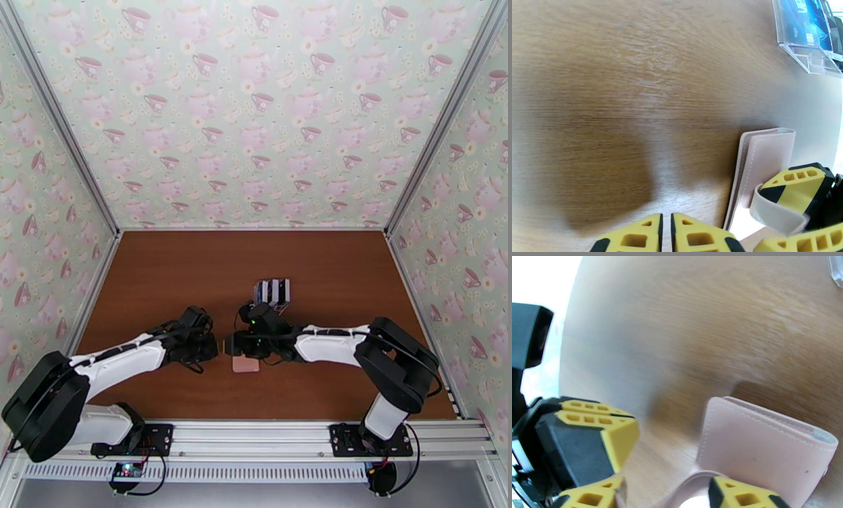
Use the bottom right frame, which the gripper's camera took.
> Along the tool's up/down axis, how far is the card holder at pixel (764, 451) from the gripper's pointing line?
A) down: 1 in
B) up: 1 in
B
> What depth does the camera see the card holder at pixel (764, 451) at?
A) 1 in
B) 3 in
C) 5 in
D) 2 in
B
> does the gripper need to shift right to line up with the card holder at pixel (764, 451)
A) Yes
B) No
A
